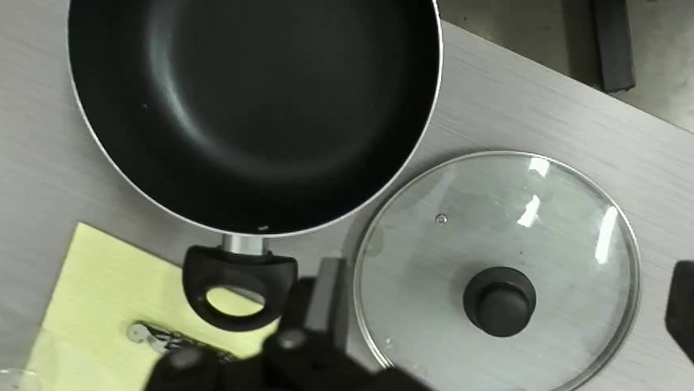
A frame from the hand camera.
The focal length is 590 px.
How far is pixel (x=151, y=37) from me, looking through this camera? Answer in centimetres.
Its depth is about 44.7 cm.
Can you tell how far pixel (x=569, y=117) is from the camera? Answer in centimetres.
Close to 46.5 cm.
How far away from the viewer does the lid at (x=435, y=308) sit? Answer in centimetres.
I'd say 52.1 cm.
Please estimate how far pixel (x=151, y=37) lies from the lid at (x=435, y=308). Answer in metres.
The distance is about 0.319 m.
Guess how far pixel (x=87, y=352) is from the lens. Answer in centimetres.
Maybe 57.3 cm.
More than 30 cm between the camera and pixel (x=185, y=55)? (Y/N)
Y
